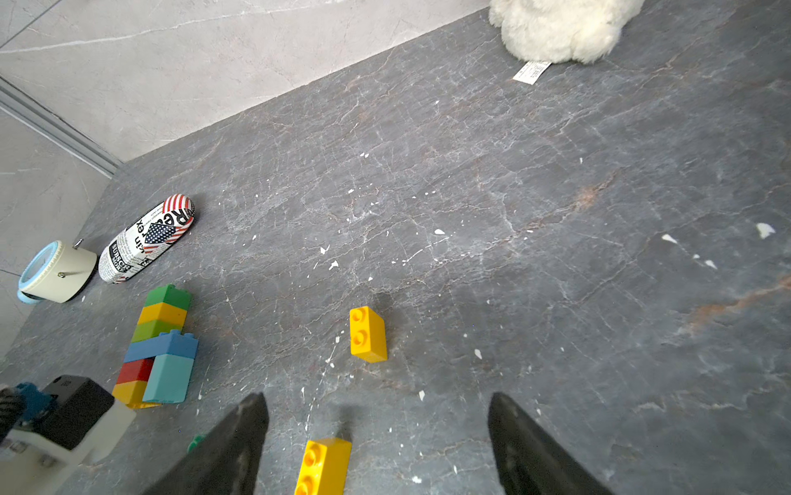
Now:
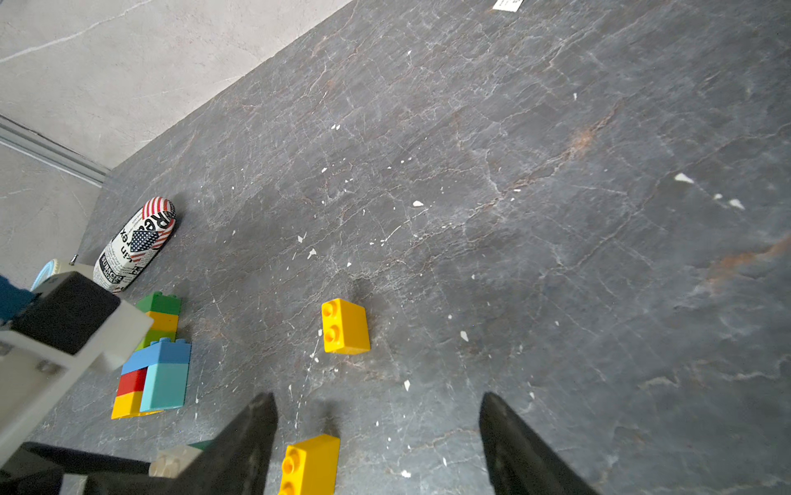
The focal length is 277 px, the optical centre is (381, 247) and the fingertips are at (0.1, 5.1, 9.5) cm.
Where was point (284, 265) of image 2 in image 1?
[305, 273]
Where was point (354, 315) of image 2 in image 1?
[377, 324]
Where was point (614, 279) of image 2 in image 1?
[612, 315]
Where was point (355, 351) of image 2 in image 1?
[374, 359]
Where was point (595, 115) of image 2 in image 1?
[597, 178]
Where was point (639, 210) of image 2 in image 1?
[633, 260]
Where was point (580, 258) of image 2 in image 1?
[583, 295]
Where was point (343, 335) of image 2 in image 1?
[370, 340]
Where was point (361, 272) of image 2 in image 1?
[381, 287]
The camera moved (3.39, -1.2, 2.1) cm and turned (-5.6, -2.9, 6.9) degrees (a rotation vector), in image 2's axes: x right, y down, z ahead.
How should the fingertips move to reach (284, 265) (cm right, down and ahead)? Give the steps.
Match in image 1: (305, 273)
Lens distortion: small
Without the rotation = (305, 273) rotated by (5.6, 2.9, -6.9) degrees = (322, 254)
Parallax in x = 322 − 284 = 38 px
Pixels from centre = 322 − 381 = -59 px
Depth = (focal length × move right − pixels from centre × move ahead) / parallax = (277 × 3.39 − (-59) × 2.1) / 38 = (939.03 − (-123.9)) / 38 = 1062.93 / 38 = 28.0 cm
Right of the camera = (x − centre x) × depth / focal length = (284 − 381) × 28.0 / 277 = -9.8 cm
Down from the camera = (y − centre y) × depth / focal length = (265 − 247) × 28.0 / 277 = 1.8 cm
From the fingertips = (right, down, depth) − fingertips = (-9.8, 1.8, 28.0) − (0.1, 5.1, 9.5) = (-9.9, -3.3, 18.5) cm
Would closing now pinch that exact spot? no
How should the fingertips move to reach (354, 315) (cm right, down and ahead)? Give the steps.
Match in image 1: (377, 324)
Lens distortion: small
Without the rotation = (377, 324) rotated by (5.6, 2.9, -6.9) degrees = (398, 295)
Parallax in x = 398 − 354 = 44 px
Pixels from centre = 398 − 381 = 17 px
Depth = (focal length × move right − pixels from centre × move ahead) / parallax = (277 × 3.39 − 17 × 2.1) / 44 = (939.03 − 35.7) / 44 = 903.33 / 44 = 20.5 cm
Right of the camera ≈ -2.0 cm
Down from the camera ≈ 4.6 cm
From the fingertips = (right, down, depth) − fingertips = (-2.0, 4.6, 20.5) − (0.1, 5.1, 9.5) = (-2.1, -0.5, 11.0) cm
Would closing now pinch that exact spot? no
